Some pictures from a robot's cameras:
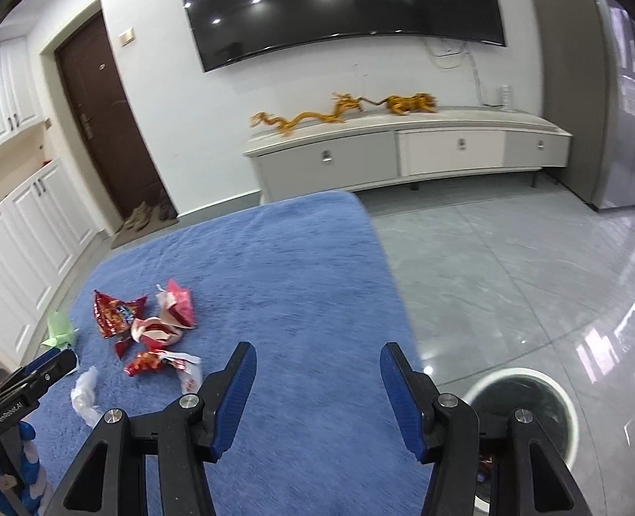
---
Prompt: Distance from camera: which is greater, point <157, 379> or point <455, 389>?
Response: point <455, 389>

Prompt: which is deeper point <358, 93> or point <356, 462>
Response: point <358, 93>

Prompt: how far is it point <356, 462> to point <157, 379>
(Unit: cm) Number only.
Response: 21.9

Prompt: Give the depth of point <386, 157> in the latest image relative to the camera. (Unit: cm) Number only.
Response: 111.6

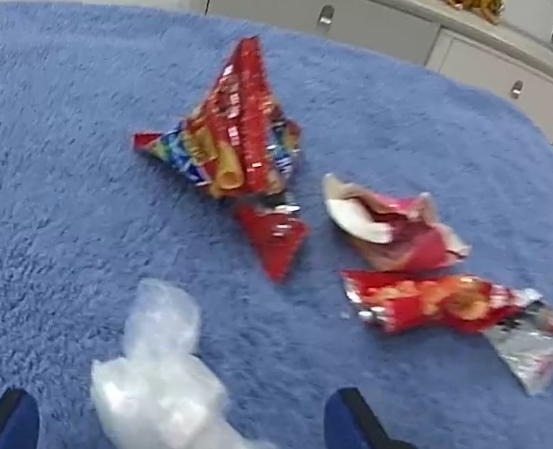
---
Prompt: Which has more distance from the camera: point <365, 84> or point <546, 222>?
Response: point <365, 84>

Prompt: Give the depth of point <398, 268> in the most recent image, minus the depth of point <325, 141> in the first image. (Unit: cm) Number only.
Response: -83.7

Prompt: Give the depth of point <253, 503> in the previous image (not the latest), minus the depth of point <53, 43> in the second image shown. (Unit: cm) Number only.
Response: -15.7

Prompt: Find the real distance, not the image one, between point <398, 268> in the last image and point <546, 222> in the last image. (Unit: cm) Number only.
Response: 17.8

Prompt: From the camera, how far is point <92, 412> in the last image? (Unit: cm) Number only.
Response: 13.5

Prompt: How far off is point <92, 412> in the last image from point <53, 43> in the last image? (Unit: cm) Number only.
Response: 26.1

